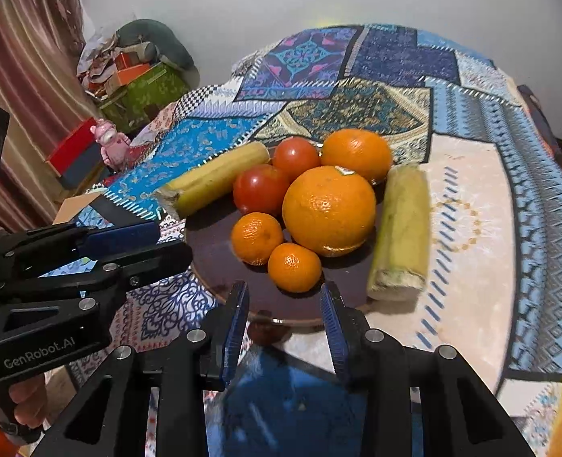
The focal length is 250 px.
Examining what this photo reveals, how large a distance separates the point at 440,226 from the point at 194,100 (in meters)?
0.917

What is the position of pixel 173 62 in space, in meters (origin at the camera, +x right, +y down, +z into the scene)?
(-0.671, -1.027, 1.187)

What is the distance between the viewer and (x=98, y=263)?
0.295 ft

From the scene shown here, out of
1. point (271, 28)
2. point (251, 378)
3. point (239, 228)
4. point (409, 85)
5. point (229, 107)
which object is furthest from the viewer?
point (271, 28)

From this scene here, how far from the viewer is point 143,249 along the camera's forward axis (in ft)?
0.359

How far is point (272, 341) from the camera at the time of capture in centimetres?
15.1

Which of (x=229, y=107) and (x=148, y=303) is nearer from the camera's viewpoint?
(x=148, y=303)

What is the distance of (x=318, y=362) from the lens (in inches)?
5.52

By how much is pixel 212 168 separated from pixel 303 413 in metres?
0.195

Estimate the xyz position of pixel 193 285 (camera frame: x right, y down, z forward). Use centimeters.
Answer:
(-7.1, 4.6, 19.1)

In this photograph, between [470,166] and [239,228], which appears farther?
[470,166]

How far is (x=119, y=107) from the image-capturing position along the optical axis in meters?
1.148

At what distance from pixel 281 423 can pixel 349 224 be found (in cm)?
13.3

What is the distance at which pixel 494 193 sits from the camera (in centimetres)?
16.6

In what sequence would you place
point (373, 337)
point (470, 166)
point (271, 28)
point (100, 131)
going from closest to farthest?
point (373, 337) → point (470, 166) → point (100, 131) → point (271, 28)

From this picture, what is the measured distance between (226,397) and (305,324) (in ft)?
0.240

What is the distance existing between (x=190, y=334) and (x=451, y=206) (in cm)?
22.0

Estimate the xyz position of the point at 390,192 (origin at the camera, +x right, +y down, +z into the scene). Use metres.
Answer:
(0.079, -0.026, 0.165)

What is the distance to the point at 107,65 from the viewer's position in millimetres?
1062

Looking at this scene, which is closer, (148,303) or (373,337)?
(373,337)

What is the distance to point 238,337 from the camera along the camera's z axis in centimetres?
8.6

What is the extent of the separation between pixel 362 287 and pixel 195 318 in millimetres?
120

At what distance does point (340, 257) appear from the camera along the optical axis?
0.183 meters
